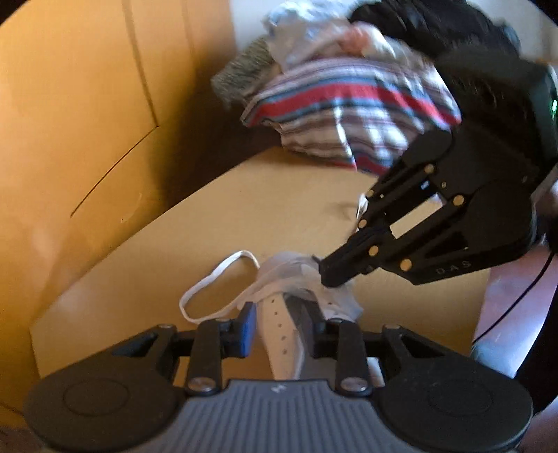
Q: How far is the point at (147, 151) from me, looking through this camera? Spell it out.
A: twenty-five inches
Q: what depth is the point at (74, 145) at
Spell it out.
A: fifteen inches
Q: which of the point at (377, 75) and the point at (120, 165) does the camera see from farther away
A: the point at (120, 165)
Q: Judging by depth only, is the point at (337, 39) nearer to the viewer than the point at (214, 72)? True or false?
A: true
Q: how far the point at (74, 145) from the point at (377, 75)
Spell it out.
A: twenty-four inches
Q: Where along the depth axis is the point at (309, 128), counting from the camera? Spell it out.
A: nineteen inches
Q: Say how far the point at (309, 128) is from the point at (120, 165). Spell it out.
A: eighteen inches
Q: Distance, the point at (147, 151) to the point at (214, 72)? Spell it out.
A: twenty-nine inches
